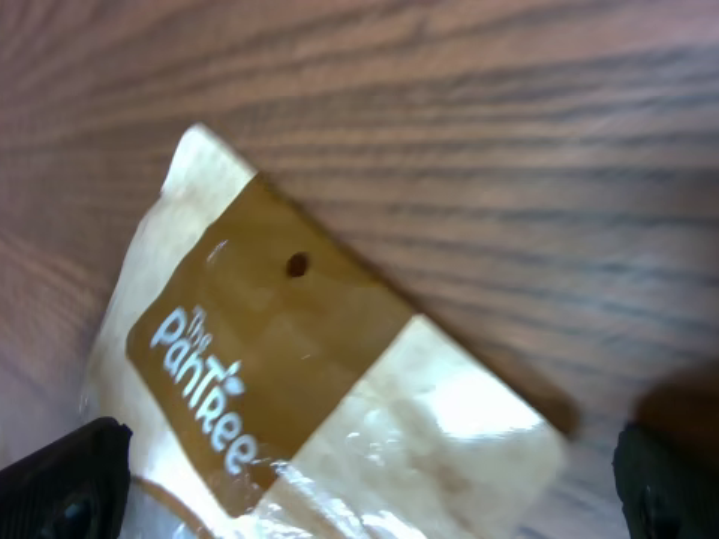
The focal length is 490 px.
From the look of it, pixel column 370, row 72 is 0.127 meters from the camera.
From the lens, pixel column 412, row 29 is about 0.119 meters away.
Measured in 3D, the distance from pixel column 315, row 104 to pixel column 138, row 60 is 0.095 meters.
Of pixel column 315, row 104 and pixel column 698, row 27, the one sitting further away is pixel column 315, row 104.
When pixel column 697, row 128 and pixel column 138, row 60 are compared by camera distance, the farther is pixel column 138, row 60.
From the viewpoint of this photo, pixel column 95, row 151 is 0.214 meters away.
distance from pixel column 698, row 27 to pixel column 95, row 151 is roughly 0.218 meters
